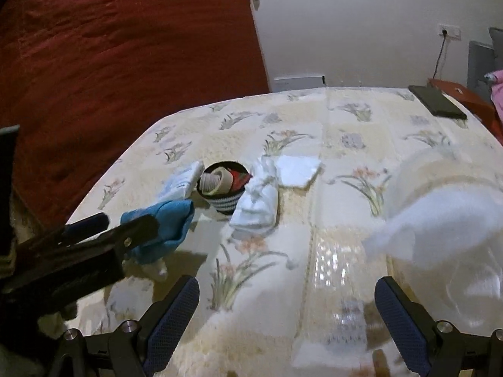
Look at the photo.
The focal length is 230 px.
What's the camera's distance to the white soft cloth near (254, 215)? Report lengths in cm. approximately 21.3 centimeters
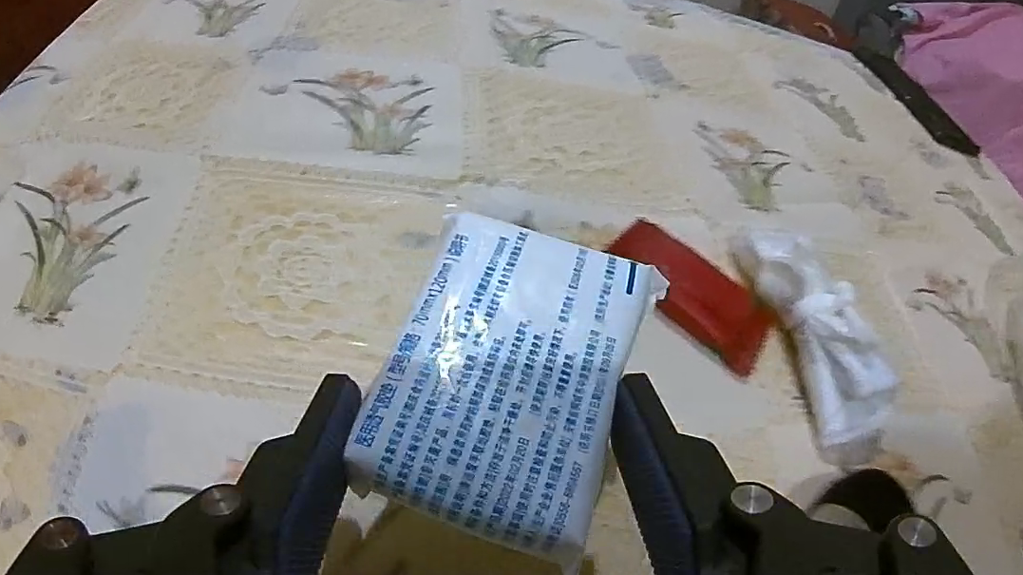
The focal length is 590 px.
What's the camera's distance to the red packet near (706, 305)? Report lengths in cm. approximately 20.5 centimeters
